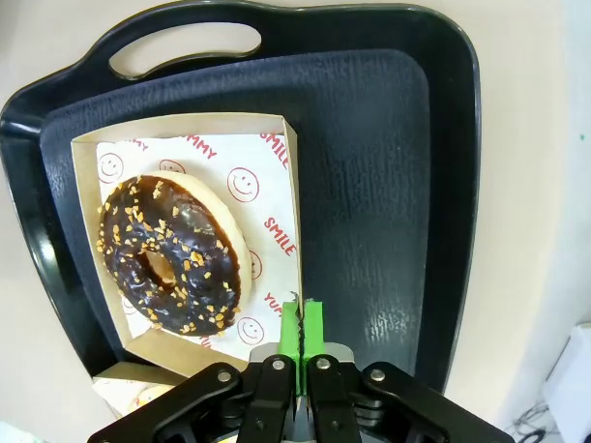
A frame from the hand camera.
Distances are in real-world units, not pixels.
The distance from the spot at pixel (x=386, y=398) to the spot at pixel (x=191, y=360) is 5.9 inches.
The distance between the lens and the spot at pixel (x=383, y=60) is 6.4 inches.
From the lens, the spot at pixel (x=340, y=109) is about 6.9 inches away.
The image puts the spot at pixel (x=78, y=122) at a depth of 7.4 inches.
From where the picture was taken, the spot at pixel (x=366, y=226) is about 7.8 inches away.
